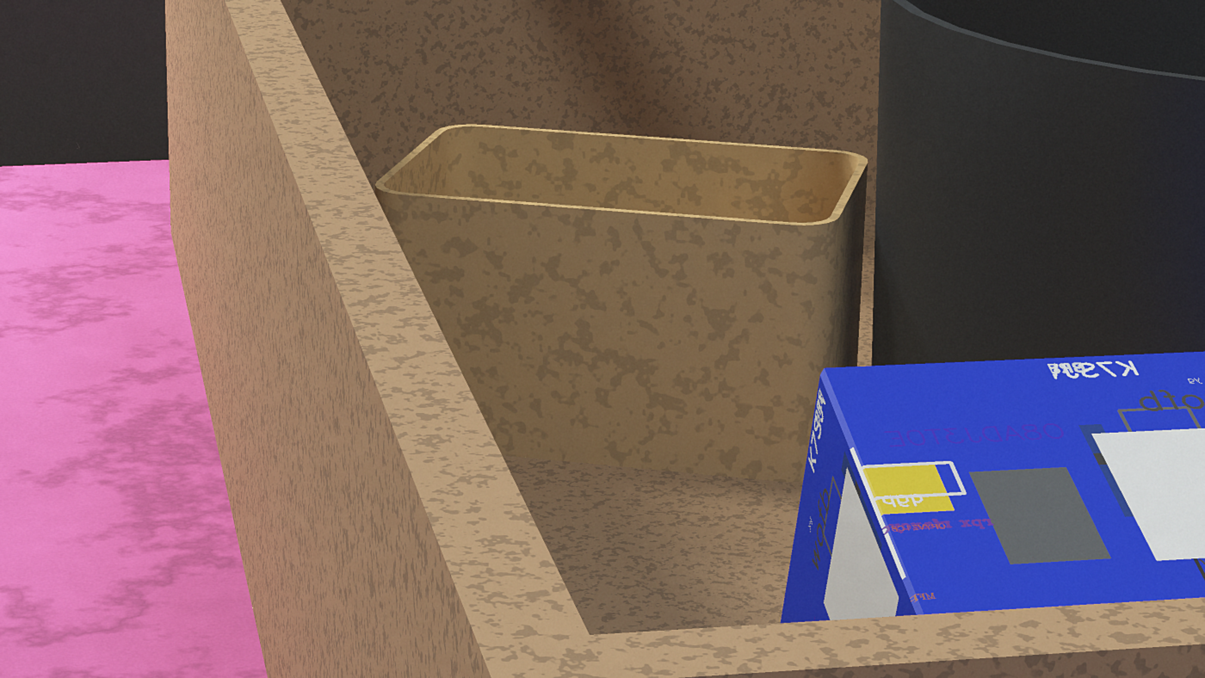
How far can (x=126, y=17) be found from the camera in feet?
3.414

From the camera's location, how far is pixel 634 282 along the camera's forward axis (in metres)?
0.668

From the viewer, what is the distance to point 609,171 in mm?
737

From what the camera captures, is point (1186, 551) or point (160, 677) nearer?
point (1186, 551)

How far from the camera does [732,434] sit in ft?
2.212

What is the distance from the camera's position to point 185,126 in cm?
77.8

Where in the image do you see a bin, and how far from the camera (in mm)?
(637, 290), 668 mm

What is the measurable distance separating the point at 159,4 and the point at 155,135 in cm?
4.9

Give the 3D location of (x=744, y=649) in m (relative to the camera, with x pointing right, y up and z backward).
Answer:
(0.015, -0.032, -0.294)

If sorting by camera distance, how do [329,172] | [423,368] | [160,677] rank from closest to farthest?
[423,368] → [329,172] → [160,677]

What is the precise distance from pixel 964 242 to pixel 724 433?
0.086 metres

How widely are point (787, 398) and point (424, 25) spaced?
0.797 ft

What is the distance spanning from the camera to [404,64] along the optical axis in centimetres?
86.6

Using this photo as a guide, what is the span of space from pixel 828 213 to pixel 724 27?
16.8cm

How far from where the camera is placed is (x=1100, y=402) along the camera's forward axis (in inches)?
18.44

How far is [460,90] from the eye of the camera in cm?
87.2

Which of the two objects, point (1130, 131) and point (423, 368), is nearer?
point (423, 368)

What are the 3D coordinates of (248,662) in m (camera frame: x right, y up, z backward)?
(-0.071, -0.065, -0.578)
